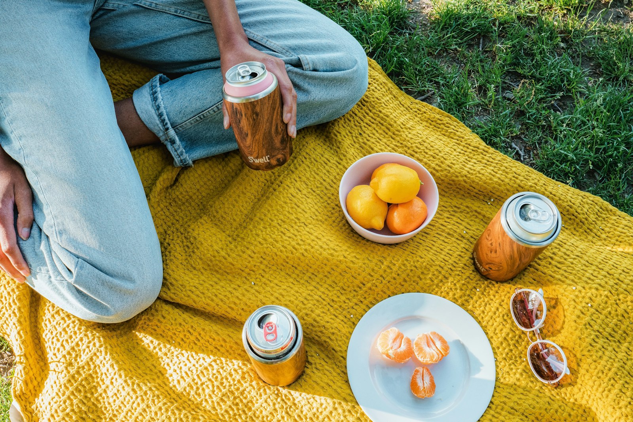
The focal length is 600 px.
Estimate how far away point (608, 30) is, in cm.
105.5
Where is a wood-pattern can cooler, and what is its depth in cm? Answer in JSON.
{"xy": [256, 116], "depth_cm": 71.8}
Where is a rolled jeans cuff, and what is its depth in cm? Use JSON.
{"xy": [160, 118], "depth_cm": 82.2}
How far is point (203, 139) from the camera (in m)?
0.858
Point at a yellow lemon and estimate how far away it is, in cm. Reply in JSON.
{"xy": [395, 183], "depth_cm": 77.6}
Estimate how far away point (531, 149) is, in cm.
96.7
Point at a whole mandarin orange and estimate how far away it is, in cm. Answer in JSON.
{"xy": [406, 216], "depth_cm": 79.5}
